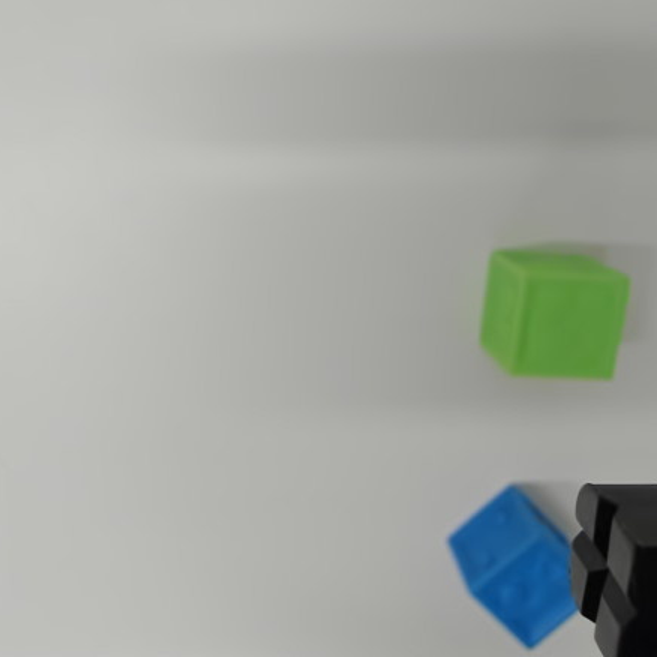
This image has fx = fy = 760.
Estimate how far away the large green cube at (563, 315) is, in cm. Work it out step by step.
Real size ≈ 7.0 cm
Edge pixels: (485, 309), (622, 321)
Size in pixels = √((622 - 485)² + (321 - 309)²) = 138 px
Distance from the camera = focal length × real size / size in pixels = 760 × 7.0 / 138 = 38.6 cm
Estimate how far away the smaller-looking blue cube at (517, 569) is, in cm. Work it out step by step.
Real size ≈ 5.8 cm
Edge pixels: (482, 604), (557, 531)
Size in pixels = √((557 - 482)² + (604 - 531)²) = 105 px
Distance from the camera = focal length × real size / size in pixels = 760 × 5.8 / 105 = 42.0 cm
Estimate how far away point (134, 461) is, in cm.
45.3
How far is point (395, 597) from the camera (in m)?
0.477
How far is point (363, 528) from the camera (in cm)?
46.6
